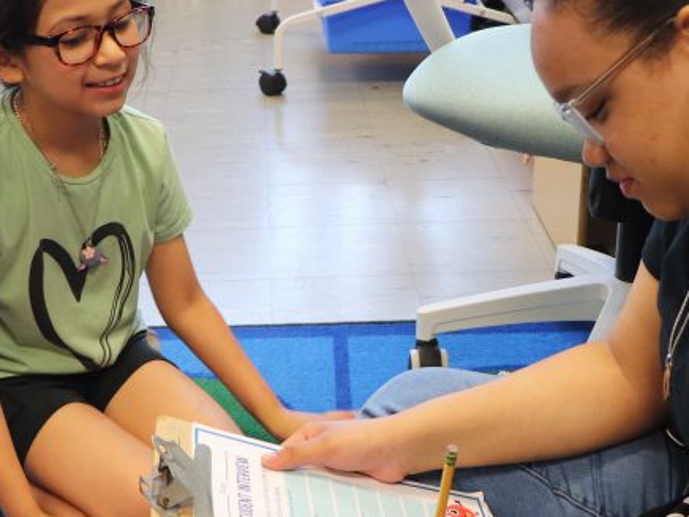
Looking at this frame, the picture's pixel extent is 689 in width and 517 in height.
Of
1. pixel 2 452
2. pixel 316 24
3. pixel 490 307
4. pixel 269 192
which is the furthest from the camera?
pixel 316 24

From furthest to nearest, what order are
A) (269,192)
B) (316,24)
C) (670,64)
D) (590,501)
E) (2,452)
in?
(316,24)
(269,192)
(2,452)
(590,501)
(670,64)

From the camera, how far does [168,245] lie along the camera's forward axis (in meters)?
1.62

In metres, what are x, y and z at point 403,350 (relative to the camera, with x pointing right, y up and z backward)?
(0.09, -0.14, -1.96)

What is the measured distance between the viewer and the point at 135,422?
1.54 meters

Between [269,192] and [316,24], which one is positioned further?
[316,24]

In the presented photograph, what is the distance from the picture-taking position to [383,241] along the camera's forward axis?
7.94 ft

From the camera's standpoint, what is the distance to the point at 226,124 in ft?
10.3

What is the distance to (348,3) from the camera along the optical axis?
3.31 metres

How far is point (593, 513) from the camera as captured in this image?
113 cm

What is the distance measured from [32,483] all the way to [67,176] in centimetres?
36

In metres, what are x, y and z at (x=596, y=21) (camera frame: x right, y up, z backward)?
(0.16, 0.15, -0.79)

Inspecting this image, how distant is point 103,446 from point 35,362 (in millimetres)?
152

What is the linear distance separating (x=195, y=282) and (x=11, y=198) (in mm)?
281

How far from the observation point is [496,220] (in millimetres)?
2521

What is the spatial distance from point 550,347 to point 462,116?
542 millimetres

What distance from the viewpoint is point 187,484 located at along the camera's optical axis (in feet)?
3.61

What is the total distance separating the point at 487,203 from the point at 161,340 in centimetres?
86

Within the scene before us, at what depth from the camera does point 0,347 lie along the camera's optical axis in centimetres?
154

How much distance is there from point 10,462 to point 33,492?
66mm

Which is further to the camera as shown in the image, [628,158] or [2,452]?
[2,452]

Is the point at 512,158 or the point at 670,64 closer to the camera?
the point at 670,64

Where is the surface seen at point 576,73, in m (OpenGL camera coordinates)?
(0.15, 0.12, -0.81)
